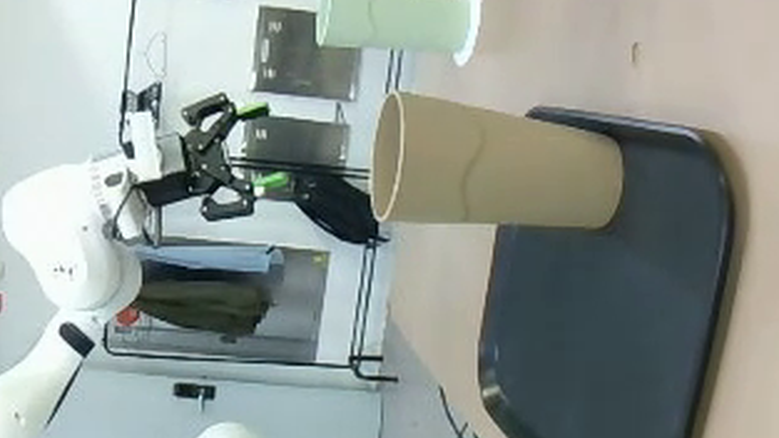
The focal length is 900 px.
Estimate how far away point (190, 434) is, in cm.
449.2
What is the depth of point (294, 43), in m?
4.178
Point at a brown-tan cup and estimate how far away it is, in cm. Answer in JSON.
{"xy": [451, 163], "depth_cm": 54.6}
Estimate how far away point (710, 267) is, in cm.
46.5
